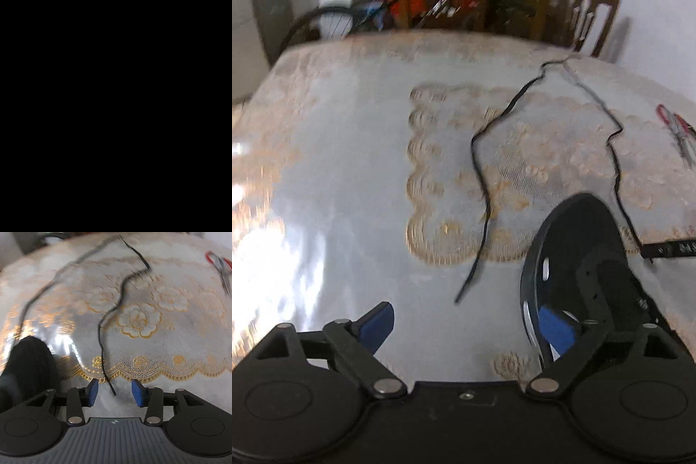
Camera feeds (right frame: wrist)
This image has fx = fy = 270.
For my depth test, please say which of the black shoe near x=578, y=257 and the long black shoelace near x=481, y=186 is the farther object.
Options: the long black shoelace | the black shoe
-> the long black shoelace
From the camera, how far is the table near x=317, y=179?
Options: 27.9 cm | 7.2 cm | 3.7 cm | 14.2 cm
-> 27.9 cm
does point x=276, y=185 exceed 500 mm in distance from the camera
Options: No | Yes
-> No
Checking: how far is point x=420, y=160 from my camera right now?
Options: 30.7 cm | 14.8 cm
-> 30.7 cm
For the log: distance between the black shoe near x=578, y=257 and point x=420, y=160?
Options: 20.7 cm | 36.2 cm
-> 20.7 cm
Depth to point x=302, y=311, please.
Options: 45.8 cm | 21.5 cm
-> 21.5 cm
